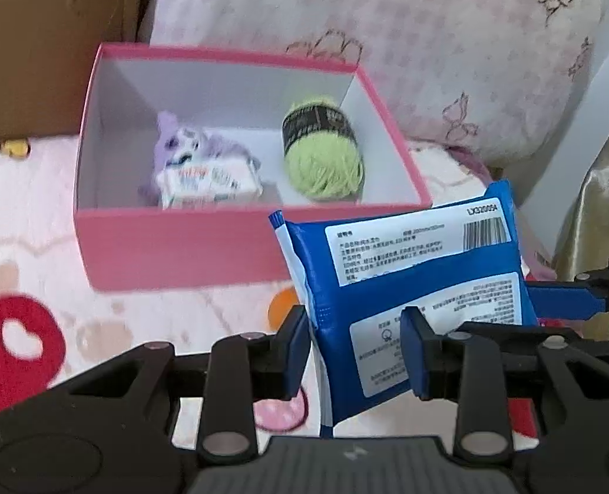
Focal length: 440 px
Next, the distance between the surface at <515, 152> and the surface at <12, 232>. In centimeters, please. Straight line: 67.5 centimeters.
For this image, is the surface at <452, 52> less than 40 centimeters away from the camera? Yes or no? No
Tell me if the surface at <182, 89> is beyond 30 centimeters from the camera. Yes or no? Yes
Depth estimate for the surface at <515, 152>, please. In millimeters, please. Somewhere near 627 millimeters.
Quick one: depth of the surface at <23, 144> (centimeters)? Somewhere near 38.6 centimeters.
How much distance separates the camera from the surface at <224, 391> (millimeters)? Its depth is about 77 millimeters.
